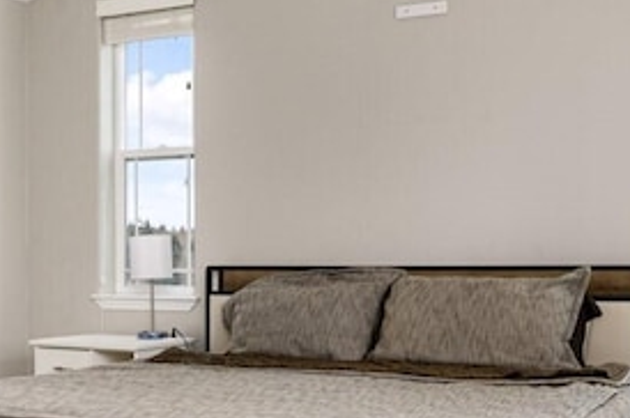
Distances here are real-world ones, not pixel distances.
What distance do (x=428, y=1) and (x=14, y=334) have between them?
104 inches

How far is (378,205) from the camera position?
4.50 metres

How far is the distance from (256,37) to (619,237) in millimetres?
1845

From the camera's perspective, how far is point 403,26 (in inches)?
178

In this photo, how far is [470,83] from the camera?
4.36 meters

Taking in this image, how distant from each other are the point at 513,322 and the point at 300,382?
83 cm

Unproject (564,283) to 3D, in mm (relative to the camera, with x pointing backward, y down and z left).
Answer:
(-3775, 269, -885)

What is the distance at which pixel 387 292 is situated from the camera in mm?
4121

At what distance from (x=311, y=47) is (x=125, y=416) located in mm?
2490

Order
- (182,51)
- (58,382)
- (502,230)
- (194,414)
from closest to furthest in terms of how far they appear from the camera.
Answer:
(194,414) → (58,382) → (502,230) → (182,51)

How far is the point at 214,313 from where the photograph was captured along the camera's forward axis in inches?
188

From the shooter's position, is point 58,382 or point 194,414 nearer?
point 194,414

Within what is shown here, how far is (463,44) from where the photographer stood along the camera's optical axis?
4.38 metres

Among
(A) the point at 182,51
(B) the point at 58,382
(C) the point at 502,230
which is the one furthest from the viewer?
(A) the point at 182,51

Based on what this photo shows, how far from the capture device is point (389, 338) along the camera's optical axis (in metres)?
3.87

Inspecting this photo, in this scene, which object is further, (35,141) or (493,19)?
(35,141)

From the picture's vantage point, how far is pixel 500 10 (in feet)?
14.2

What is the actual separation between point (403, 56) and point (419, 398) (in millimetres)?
1921

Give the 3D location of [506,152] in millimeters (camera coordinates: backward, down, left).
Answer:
(-4276, -223, -767)

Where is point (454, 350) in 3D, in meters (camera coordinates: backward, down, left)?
(-3.73, 0.50, -0.49)

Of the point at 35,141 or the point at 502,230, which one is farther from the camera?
the point at 35,141

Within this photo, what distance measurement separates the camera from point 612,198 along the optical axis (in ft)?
13.4

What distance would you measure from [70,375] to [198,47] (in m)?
1.97
